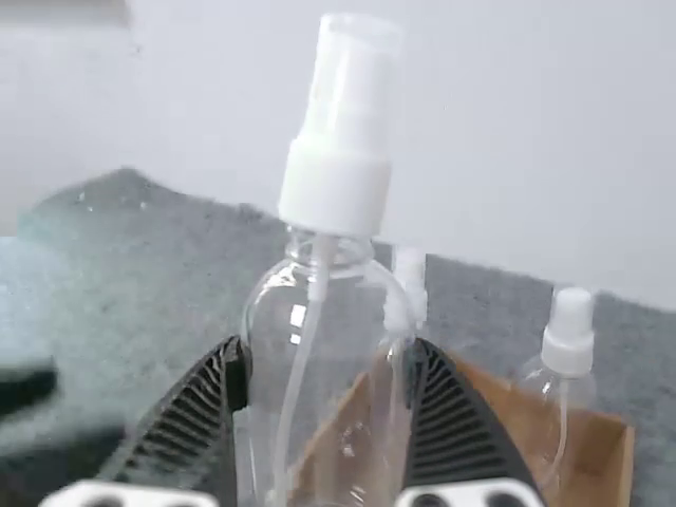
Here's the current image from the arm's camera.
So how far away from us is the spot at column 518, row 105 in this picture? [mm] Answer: I'd say 444 millimeters.
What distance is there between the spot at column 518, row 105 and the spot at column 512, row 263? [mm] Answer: Around 177 millimeters.
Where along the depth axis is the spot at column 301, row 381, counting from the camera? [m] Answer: Maybe 0.120 meters.
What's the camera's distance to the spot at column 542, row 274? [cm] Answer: The spot at column 542, row 274 sits about 52.5 centimeters away.
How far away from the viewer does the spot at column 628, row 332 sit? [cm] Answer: It's about 46.6 centimeters away.
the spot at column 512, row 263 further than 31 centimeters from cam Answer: yep
